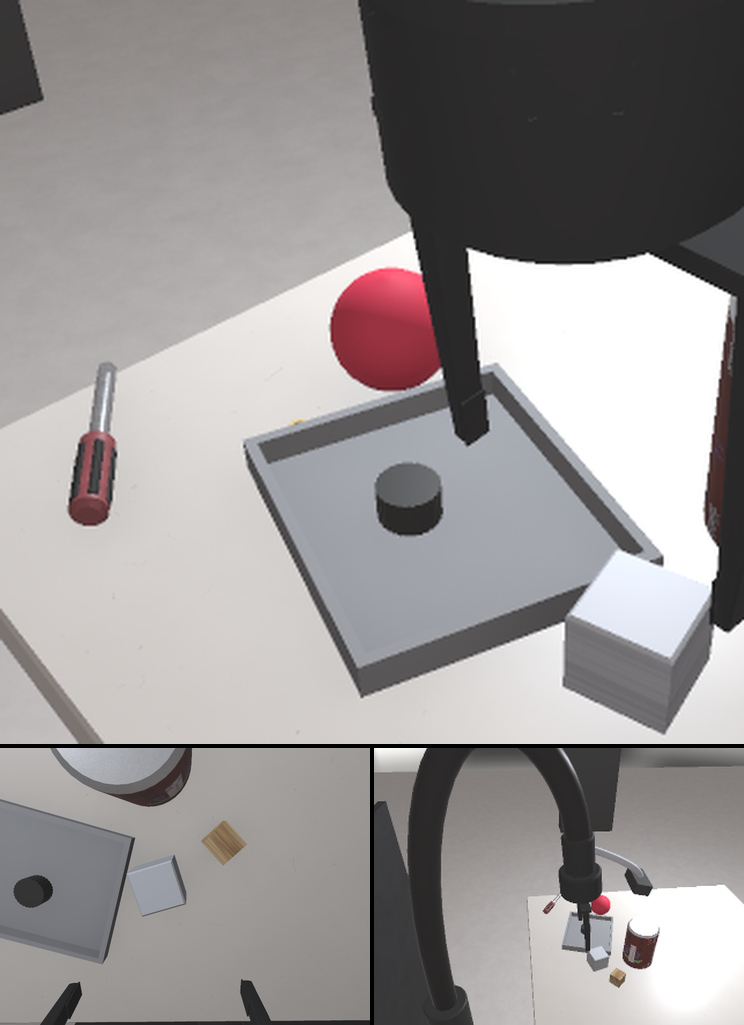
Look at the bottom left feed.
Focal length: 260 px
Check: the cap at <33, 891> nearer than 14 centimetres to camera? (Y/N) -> N
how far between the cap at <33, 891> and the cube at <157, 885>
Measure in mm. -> about 117 millimetres
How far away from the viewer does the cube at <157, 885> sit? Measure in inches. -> about 8.4 inches
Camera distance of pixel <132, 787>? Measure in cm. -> about 13.1 centimetres
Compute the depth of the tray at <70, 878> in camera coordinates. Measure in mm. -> about 250 millimetres
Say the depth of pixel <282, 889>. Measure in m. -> about 0.253 metres
